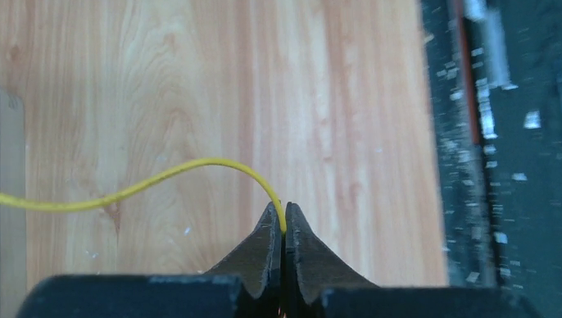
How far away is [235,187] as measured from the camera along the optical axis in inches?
8.46

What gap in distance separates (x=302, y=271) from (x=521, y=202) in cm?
22.1

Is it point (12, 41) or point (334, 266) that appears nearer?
point (334, 266)

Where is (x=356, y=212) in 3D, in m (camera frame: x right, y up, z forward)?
(0.048, -0.034, 0.221)

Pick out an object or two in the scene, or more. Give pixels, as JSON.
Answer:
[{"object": "yellow strand", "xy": [97, 202]}]

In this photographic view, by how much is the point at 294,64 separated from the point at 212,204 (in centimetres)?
10.4

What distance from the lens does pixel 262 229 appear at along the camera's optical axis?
109 mm

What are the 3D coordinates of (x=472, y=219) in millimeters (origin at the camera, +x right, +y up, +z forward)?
(130, -41, 237)

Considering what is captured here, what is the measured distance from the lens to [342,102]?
0.764 ft

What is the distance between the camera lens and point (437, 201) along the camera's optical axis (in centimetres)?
22.8

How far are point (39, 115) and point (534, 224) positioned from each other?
0.320 meters

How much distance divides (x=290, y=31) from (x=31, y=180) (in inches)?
7.11

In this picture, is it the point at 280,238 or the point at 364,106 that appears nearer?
the point at 280,238

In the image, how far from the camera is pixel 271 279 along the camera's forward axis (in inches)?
2.94

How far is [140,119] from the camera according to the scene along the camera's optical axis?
0.215 m

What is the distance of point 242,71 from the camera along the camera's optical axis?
22.8 centimetres

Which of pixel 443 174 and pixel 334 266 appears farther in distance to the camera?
pixel 443 174

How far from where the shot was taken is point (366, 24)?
0.245 metres
